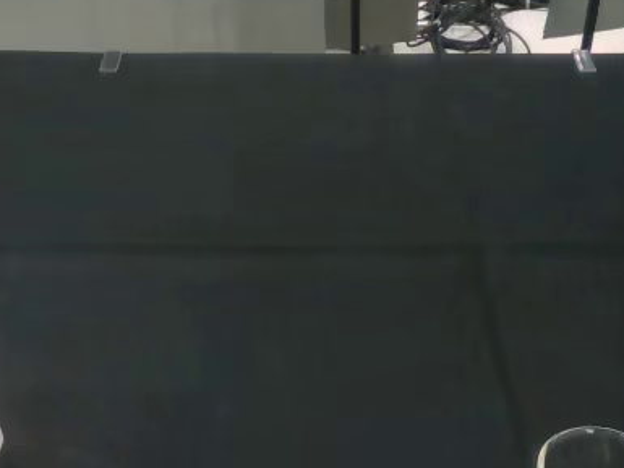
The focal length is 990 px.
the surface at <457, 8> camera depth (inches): 96.0
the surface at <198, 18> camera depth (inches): 55.7
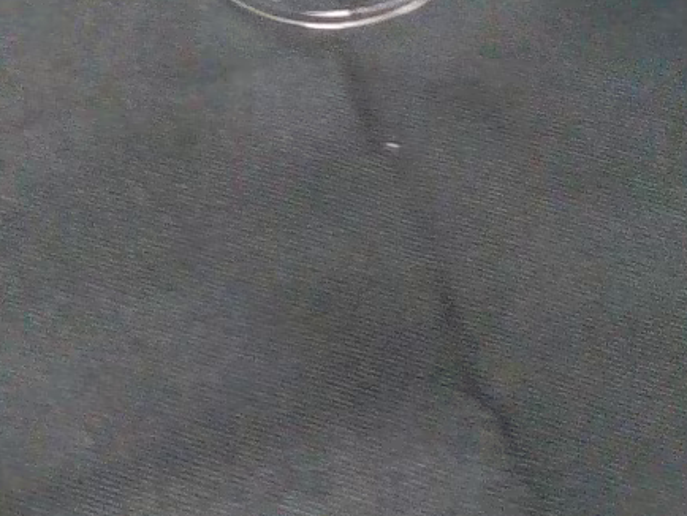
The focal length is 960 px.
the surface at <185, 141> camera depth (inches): 7.0
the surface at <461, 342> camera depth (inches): 6.4
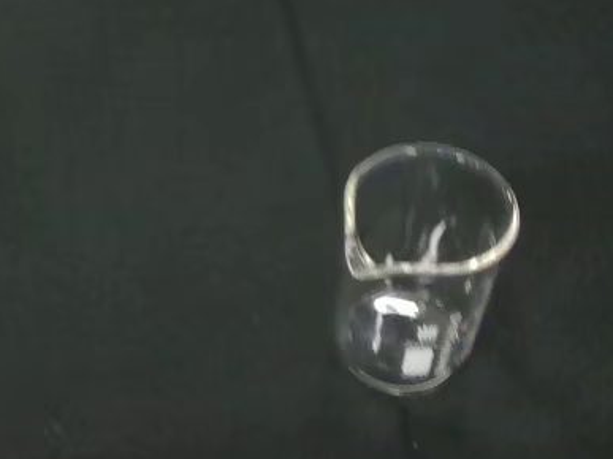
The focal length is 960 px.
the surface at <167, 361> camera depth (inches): 17.3
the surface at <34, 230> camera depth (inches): 19.0
